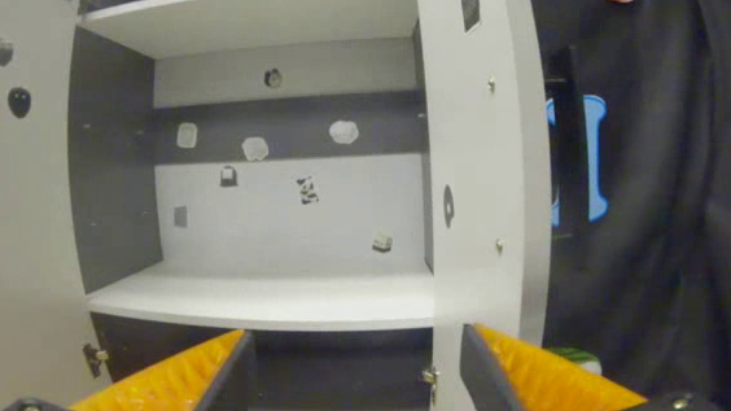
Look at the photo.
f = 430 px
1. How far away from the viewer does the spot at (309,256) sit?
28.9 inches
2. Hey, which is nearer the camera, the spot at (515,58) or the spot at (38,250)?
The spot at (515,58)
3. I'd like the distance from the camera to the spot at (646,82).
30.6 inches
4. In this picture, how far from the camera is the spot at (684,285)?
34.7 inches
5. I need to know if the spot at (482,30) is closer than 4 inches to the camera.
No
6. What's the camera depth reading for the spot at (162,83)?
26.2 inches
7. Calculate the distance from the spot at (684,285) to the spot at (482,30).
43.8 inches
